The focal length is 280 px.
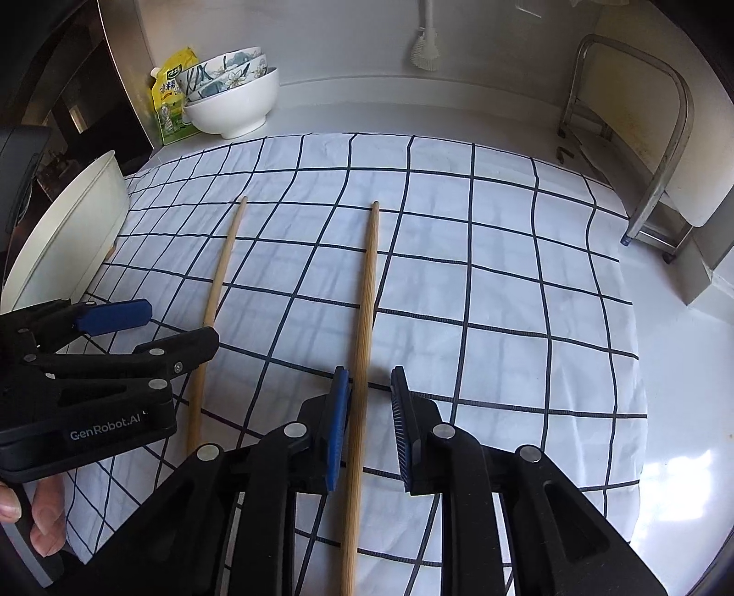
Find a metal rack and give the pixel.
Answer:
(660,151)

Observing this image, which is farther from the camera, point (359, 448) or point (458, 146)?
point (458, 146)

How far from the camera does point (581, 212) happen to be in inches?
5.86

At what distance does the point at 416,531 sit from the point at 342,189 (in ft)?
0.716

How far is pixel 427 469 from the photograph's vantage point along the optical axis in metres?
0.068

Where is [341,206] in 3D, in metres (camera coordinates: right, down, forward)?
(-0.019, -0.076, 0.190)

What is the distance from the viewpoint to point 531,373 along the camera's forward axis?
12.0 cm

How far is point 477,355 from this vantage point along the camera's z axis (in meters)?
0.128

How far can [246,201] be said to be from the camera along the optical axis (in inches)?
8.04

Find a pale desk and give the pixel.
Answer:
(678, 376)

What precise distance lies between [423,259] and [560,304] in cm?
8.7

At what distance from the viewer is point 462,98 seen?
0.900 ft

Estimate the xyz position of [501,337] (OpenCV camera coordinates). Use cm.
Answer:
(6.7, 1.3, 13.1)

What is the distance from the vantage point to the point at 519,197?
0.167 meters

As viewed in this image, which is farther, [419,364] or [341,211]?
[341,211]

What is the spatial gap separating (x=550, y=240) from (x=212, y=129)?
38.9 cm

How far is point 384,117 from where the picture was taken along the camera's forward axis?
28.1 centimetres

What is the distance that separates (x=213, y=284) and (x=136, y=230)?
173 mm

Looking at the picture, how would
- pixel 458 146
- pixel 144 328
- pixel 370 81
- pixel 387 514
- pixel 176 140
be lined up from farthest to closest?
pixel 176 140
pixel 370 81
pixel 458 146
pixel 144 328
pixel 387 514
